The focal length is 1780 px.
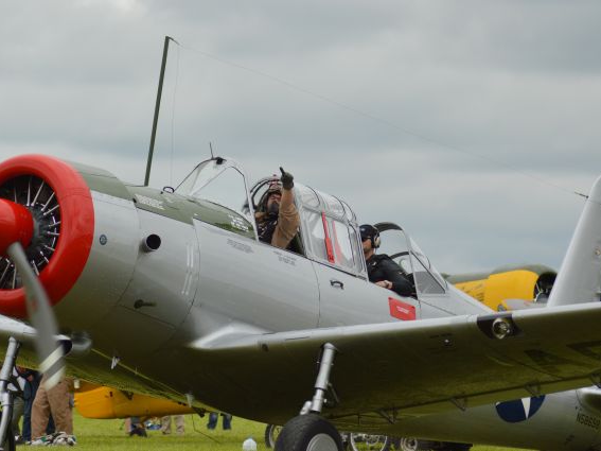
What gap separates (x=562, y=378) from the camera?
15.1m

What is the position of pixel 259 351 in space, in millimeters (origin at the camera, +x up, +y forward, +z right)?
(-1036, 14620, -339)

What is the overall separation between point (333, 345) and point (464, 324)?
118 cm

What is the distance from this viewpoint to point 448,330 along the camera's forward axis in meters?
13.8

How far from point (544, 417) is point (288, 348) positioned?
16.6 feet

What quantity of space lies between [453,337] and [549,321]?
1.02m

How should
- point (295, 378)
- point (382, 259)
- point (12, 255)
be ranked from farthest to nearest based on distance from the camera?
point (382, 259)
point (295, 378)
point (12, 255)

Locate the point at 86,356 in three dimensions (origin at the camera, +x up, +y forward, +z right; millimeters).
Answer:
(-1088, 14845, -1787)

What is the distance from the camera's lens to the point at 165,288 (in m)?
14.2

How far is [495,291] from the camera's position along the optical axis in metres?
46.5

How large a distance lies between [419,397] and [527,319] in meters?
2.94

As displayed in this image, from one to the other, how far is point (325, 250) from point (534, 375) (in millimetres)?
2505

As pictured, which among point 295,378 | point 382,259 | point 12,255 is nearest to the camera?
point 12,255

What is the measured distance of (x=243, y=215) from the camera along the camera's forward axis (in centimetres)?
1578

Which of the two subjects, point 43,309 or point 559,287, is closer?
point 43,309

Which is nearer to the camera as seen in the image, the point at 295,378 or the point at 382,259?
the point at 295,378

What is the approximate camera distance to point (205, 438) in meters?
34.3

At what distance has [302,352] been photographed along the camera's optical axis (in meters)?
14.5

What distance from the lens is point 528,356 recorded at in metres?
14.1

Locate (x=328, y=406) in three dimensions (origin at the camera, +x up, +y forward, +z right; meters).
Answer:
(-1.60, 15.70, 0.24)

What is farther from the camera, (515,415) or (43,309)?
(515,415)

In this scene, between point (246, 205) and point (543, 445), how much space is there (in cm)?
502

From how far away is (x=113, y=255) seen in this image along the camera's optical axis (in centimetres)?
1354
